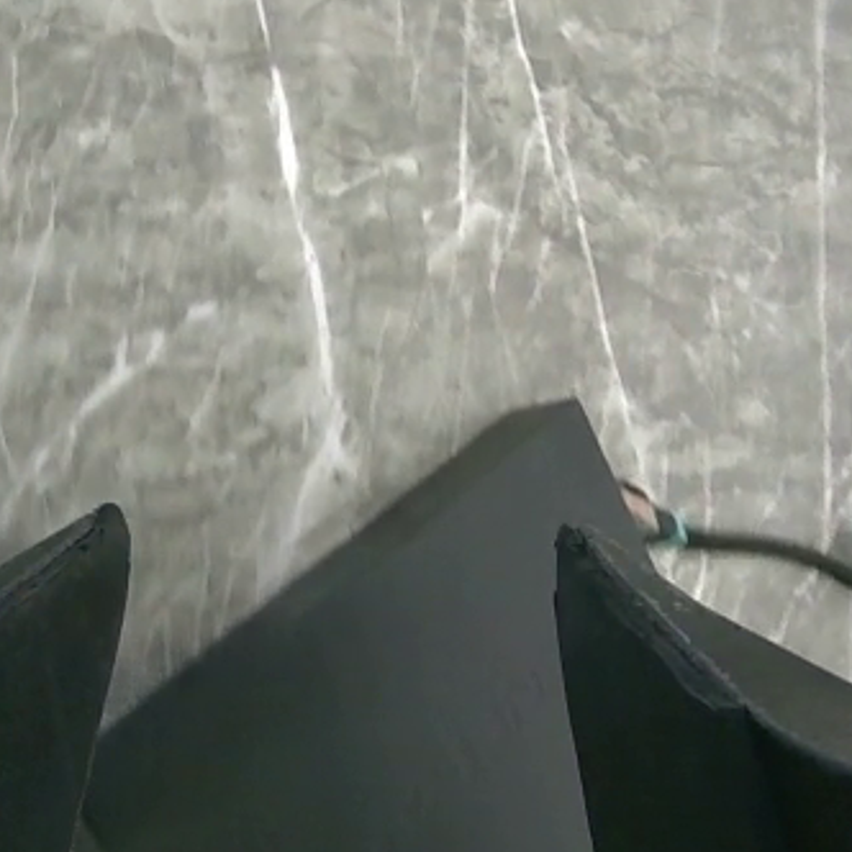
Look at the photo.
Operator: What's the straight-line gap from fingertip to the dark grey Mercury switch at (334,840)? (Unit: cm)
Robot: About 8.4 cm straight-line.
